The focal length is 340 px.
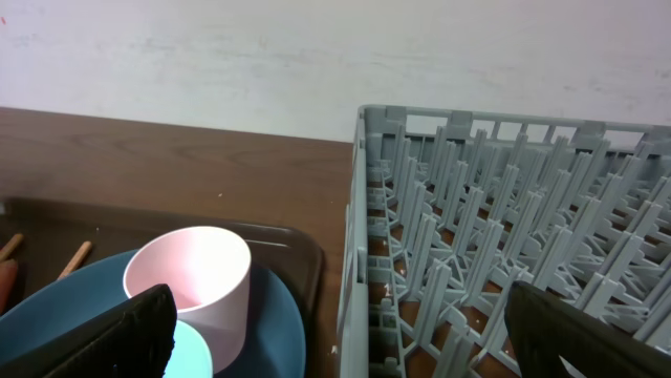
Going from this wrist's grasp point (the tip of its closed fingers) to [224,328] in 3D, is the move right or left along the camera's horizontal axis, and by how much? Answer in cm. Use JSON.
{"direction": "left", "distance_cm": 6.7}

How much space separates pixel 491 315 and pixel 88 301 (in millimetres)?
305

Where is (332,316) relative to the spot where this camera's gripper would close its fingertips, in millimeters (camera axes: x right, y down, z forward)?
(1, 76, 196)

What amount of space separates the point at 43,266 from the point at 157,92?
0.393 metres

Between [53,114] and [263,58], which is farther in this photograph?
[53,114]

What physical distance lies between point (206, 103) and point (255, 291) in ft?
1.482

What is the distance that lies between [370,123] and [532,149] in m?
0.229

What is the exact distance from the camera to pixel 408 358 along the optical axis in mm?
249

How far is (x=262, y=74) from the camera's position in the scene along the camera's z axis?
57.5cm

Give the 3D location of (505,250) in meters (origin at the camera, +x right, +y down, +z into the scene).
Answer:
(0.178, 0.065, 0.348)

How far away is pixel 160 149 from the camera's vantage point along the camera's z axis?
1.821 feet

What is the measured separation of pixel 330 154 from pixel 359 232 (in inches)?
13.61

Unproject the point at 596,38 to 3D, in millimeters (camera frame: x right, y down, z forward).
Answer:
(375, -212, 479)

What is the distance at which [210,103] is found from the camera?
0.614m

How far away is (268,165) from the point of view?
0.526m

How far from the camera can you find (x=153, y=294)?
85 mm

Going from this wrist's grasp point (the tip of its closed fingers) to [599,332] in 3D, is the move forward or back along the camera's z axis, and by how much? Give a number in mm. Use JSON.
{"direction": "back", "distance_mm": 29}

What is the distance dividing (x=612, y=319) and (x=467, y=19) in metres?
0.414

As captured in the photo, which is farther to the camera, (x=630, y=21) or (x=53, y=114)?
(x=53, y=114)

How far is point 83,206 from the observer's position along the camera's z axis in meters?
0.393

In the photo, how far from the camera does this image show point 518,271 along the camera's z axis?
0.314 m

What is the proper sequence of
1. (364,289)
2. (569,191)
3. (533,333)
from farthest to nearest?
(569,191) → (364,289) → (533,333)

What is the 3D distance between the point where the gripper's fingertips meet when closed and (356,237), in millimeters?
133

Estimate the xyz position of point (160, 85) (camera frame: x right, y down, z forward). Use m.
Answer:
(-0.311, -0.184, 0.612)

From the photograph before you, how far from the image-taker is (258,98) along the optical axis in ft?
1.956

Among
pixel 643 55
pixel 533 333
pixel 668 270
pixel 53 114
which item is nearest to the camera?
pixel 533 333
